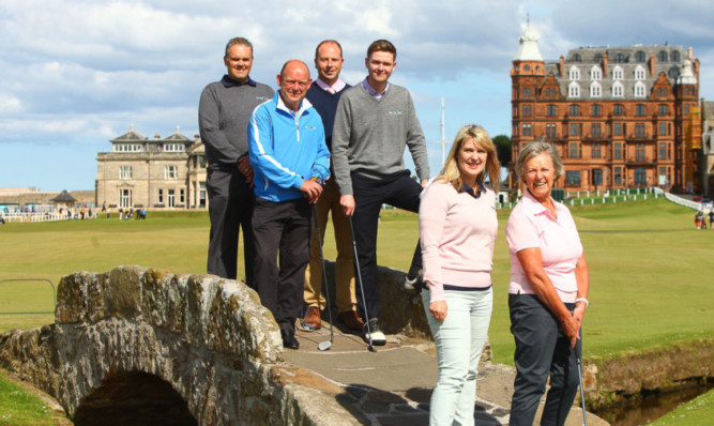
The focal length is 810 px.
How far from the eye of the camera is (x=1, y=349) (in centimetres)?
1211

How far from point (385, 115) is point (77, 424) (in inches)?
237

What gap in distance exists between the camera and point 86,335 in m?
9.67

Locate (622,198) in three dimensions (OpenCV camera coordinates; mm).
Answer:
(25163, -1370, 76500)

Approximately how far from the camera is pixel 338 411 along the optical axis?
520cm

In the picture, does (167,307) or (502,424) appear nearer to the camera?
(502,424)

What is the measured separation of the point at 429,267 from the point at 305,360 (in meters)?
2.12

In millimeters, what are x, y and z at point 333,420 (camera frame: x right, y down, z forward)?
(-147, 1290, 5027)

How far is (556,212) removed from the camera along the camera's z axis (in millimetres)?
5398

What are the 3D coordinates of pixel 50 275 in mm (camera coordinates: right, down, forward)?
(-7604, 1555, 20047)

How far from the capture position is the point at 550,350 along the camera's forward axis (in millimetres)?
5160

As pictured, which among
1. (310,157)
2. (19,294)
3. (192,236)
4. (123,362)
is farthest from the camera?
(192,236)

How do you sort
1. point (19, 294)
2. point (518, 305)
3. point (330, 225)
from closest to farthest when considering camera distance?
point (518, 305), point (19, 294), point (330, 225)

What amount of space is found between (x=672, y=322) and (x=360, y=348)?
802cm

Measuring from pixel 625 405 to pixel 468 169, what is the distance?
713cm

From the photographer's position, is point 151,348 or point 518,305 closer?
point 518,305

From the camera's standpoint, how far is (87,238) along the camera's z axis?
101 ft

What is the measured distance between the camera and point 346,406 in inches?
213

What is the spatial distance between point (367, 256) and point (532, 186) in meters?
2.34

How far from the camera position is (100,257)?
23922 millimetres

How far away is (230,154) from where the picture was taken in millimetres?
7875

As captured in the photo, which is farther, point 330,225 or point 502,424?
point 330,225

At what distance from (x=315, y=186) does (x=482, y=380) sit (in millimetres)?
2140
